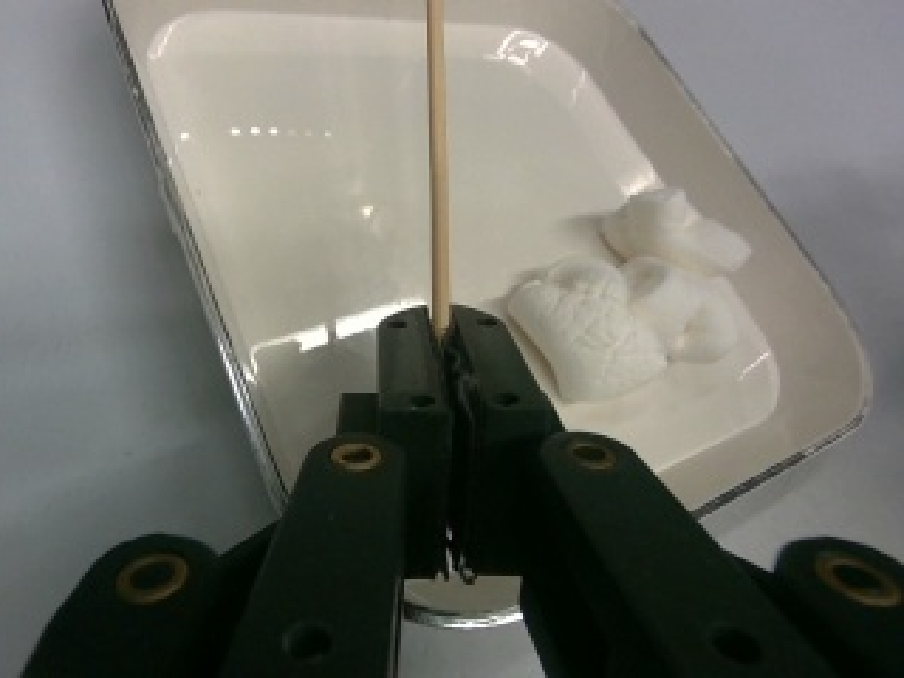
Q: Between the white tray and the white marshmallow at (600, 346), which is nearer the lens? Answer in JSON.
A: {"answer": "white marshmallow"}
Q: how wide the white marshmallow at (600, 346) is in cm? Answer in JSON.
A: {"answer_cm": 1.8}
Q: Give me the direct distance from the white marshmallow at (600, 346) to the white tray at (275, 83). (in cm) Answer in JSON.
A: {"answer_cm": 9.4}
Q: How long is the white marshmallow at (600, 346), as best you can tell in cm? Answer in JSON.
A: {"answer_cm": 2.9}
